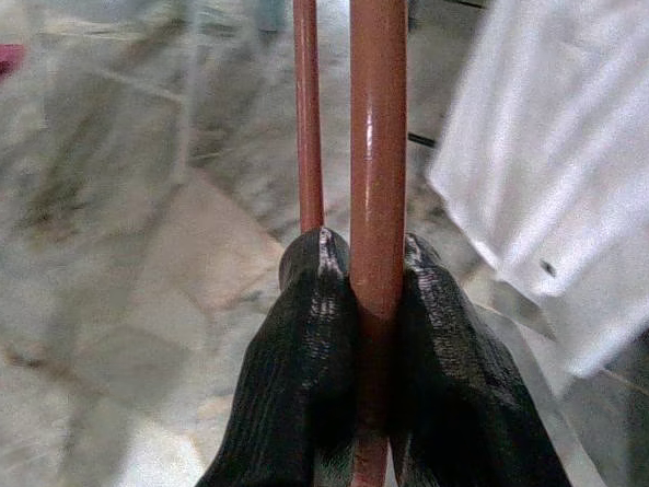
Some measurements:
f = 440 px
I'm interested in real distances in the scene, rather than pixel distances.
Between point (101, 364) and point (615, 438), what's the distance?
36.9 inches.

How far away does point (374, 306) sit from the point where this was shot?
2.8 inches.

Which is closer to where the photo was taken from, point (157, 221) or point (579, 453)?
Point (579, 453).

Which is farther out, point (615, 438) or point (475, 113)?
Point (615, 438).

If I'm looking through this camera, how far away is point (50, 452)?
29.6 inches.

